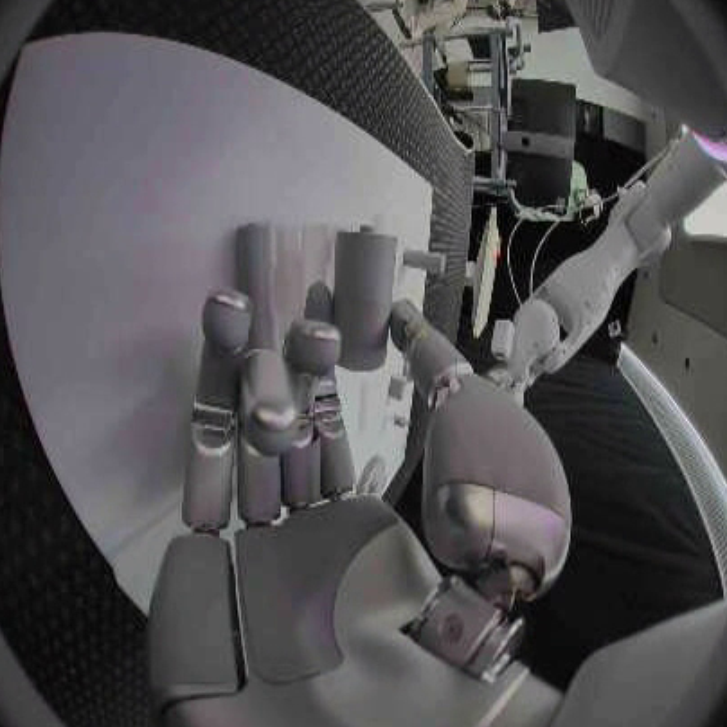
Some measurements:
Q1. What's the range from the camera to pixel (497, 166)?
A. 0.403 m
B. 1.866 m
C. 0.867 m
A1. C

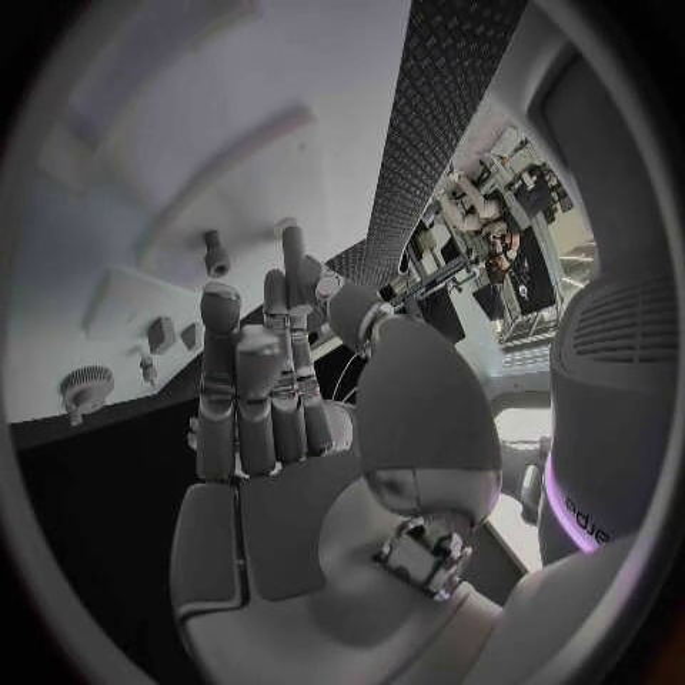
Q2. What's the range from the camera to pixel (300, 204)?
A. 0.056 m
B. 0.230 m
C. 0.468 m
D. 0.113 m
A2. D

